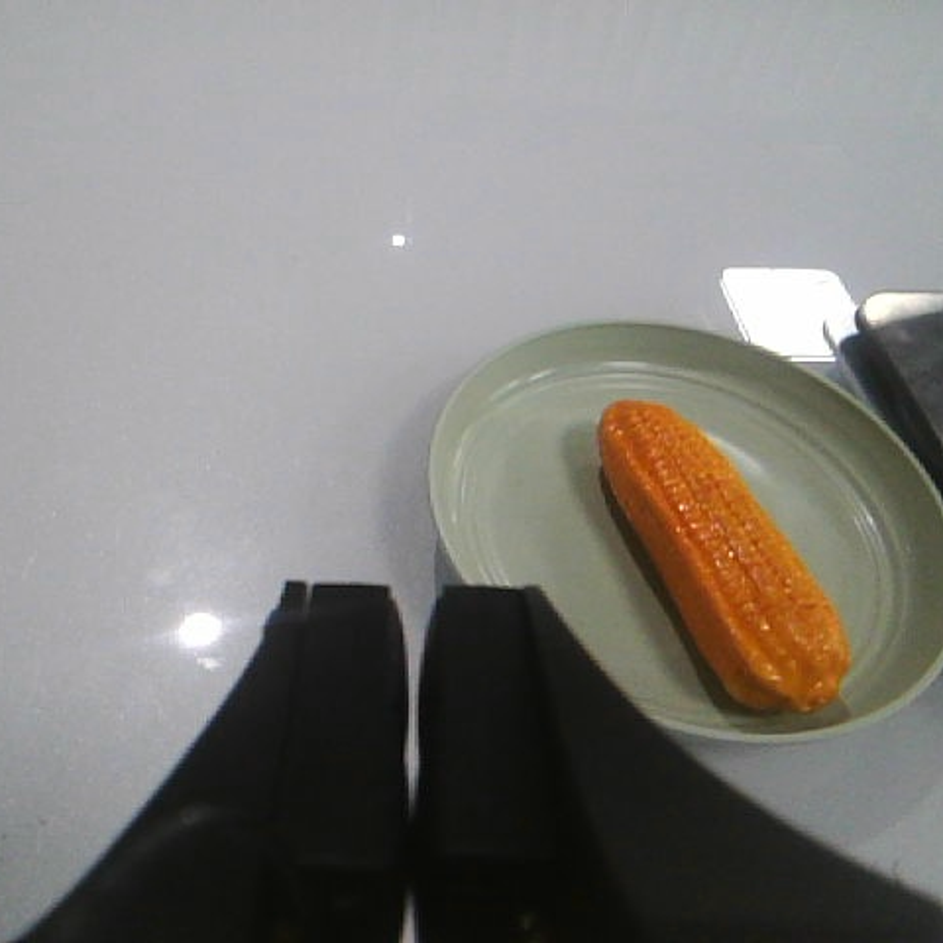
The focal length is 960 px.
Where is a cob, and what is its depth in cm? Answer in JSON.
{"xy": [761, 619], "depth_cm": 31.2}
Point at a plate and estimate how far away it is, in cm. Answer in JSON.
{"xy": [521, 509], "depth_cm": 37.4}
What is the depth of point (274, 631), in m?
0.10
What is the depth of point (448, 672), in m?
0.10
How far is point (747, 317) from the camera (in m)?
0.48
